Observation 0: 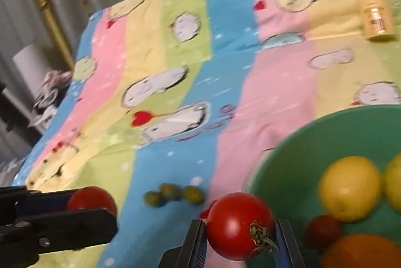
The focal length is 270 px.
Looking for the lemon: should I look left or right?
Right.
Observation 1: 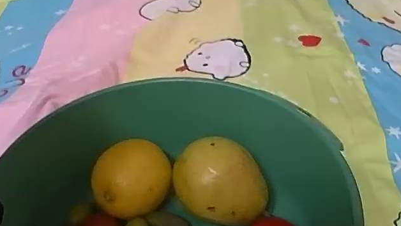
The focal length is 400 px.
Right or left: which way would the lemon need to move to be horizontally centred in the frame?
Right.
